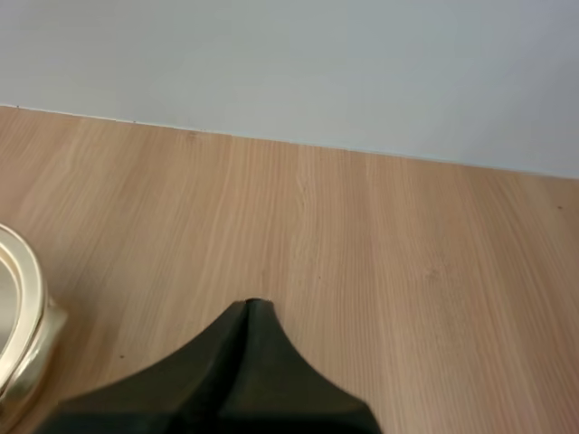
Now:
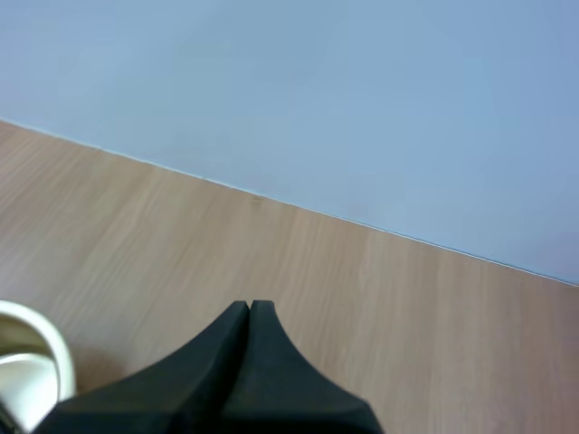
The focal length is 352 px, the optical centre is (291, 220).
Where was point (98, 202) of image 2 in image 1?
[24, 155]
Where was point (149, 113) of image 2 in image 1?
[67, 50]
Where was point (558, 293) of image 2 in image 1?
[463, 174]
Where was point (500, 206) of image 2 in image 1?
[404, 96]
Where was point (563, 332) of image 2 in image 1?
[470, 201]
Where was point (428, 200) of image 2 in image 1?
[344, 102]
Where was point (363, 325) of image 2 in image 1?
[307, 220]
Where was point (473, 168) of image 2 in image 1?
[375, 60]
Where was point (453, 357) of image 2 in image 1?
[388, 232]
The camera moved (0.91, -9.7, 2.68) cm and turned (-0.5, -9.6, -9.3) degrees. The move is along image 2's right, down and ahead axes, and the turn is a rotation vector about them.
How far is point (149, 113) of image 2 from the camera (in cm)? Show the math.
Same point in image 1: (67, 50)
Lens distortion: small
Corrected for the turn = (67, 50) rotated by (0.5, 9.6, 9.3) degrees = (169, 33)
Parallax in y = 33 - 113 = -80 px
Pixels from centre = 33 - 220 = -187 px
Depth = (focal length * move down - pixels from centre * move ahead) / parallax = (352 * (-9.7) - (-187) * 2.68) / (-80) = (-3414.4 - (-501.16)) / (-80) = -2913.24 / (-80) = 36.4 cm
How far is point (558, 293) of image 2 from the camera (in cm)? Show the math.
Same point in image 1: (463, 174)
Lens distortion: small
Corrected for the turn = (463, 174) rotated by (0.5, 9.6, 9.3) degrees = (550, 202)
Parallax in y = 202 - 293 = -91 px
Pixels from centre = 202 - 220 = -18 px
Depth = (focal length * move down - pixels from centre * move ahead) / parallax = (352 * (-9.7) - (-18) * 2.68) / (-91) = (-3414.4 - (-48.24)) / (-91) = -3366.16 / (-91) = 37.0 cm
